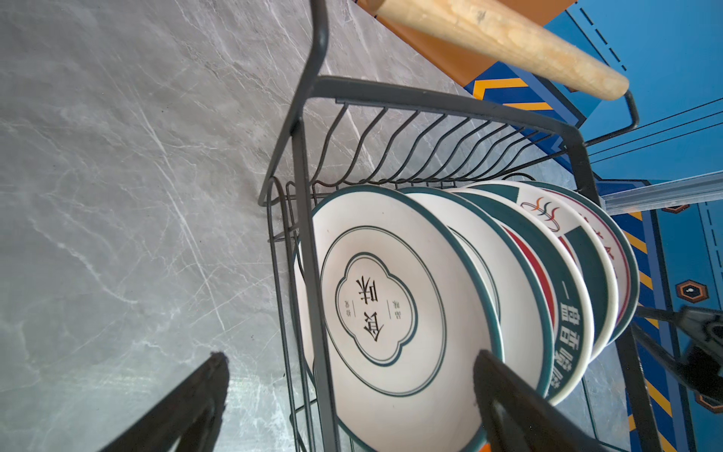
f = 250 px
forward reach from the gripper tips to the plate at 505,270 (cm) = 6.0
lateral gap from the jaws to the plate at 505,270 (cm; positive means left) = -9.3
